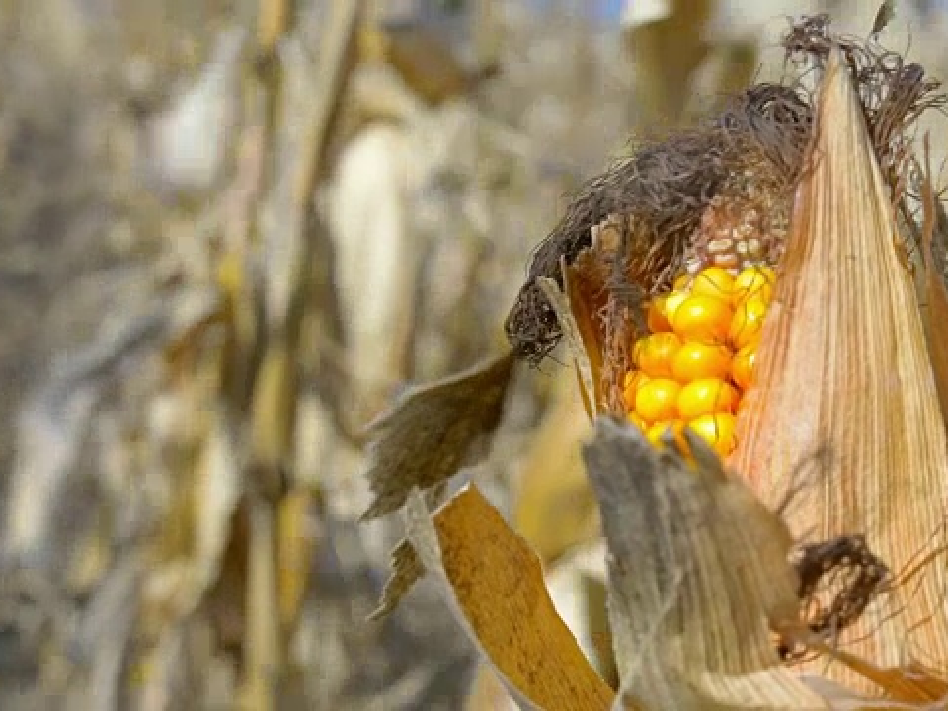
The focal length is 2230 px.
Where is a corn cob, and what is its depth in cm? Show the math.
Position in the image: (700, 354)
Endpoints: (658, 445), (741, 267)
Size in the image = sqrt((741 - 658)^2 + (445 - 267)^2) = 196 px
Real size ≈ 3.4 cm
Depth = focal length * real size / size in the image = 2230 * 3.4 / 196 = 38.7 cm
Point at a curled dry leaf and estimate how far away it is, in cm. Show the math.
Position in the image: (433, 433)
Endpoints: (364, 514), (512, 358)
Size in the image = sqrt((512 - 364)^2 + (514 - 358)^2) = 215 px
Real size ≈ 4.3 cm
Depth = focal length * real size / size in the image = 2230 * 4.3 / 215 = 44.6 cm
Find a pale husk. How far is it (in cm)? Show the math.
Position in the image: (864, 415)
Endpoints: (834, 54), (917, 700)
Size in the image = sqrt((917 - 834)^2 + (700 - 54)^2) = 651 px
Real size ≈ 10.7 cm
Depth = focal length * real size / size in the image = 2230 * 10.7 / 651 = 36.7 cm
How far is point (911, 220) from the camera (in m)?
0.398
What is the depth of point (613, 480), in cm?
33.0
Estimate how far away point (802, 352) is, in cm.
36.9
